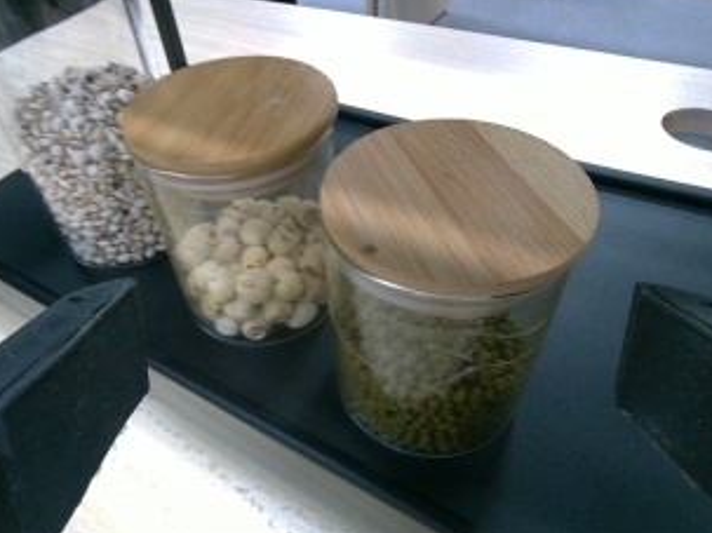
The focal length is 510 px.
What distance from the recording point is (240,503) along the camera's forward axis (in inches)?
7.21

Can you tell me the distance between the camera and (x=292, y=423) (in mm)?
202

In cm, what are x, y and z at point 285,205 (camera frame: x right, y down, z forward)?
(-2.5, -2.2, 18.2)

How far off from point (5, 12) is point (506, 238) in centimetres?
18.8

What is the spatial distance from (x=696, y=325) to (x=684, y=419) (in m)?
0.015

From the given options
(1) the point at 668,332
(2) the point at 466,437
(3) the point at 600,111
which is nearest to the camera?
(1) the point at 668,332

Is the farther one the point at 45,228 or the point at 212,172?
the point at 45,228

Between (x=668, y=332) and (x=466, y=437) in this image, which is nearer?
(x=668, y=332)

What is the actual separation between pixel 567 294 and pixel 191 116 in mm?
185

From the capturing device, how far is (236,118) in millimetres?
178

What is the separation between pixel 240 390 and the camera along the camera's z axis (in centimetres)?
21.3

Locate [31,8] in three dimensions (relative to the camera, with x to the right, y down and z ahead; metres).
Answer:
(-0.117, -0.093, 0.176)

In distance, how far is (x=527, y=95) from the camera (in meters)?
0.389

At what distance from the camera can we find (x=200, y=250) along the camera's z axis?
0.189 m

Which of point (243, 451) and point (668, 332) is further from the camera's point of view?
point (243, 451)

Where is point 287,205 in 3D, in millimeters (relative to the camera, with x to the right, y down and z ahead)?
(-25, -22, 183)

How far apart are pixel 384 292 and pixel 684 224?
223 mm

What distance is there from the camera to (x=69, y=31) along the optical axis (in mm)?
187

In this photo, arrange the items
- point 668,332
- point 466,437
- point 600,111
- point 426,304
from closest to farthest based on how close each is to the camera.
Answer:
point 668,332, point 426,304, point 466,437, point 600,111

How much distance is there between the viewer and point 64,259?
0.265 metres

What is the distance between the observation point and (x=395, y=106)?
382mm

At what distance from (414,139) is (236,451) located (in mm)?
134

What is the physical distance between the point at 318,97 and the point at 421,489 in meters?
0.147
